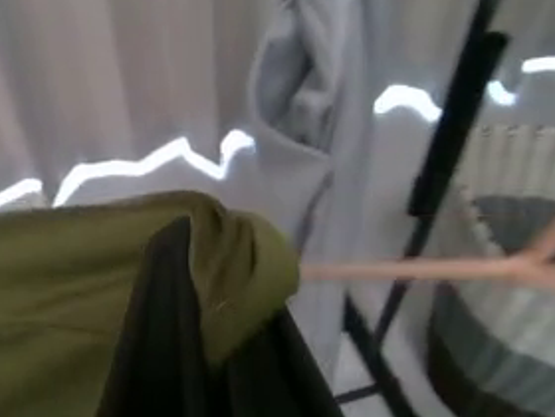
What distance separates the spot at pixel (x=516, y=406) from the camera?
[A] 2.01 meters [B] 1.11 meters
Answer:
B
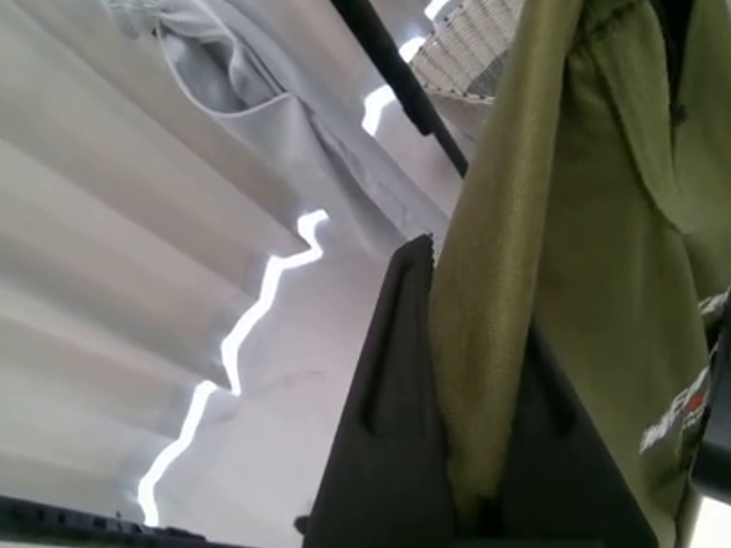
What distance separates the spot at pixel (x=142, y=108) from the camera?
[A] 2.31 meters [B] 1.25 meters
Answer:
B
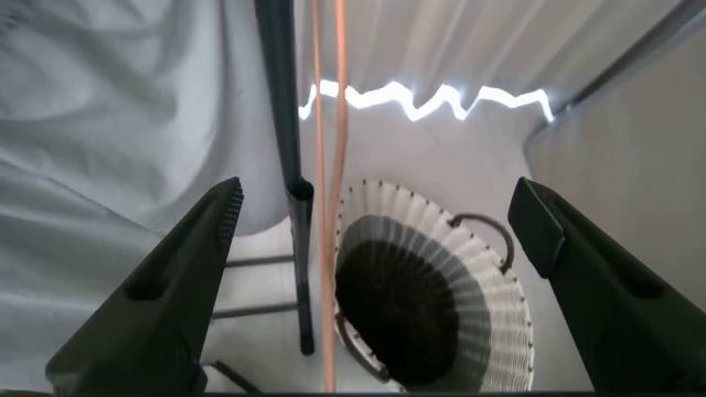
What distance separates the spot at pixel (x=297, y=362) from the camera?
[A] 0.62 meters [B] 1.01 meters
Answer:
B
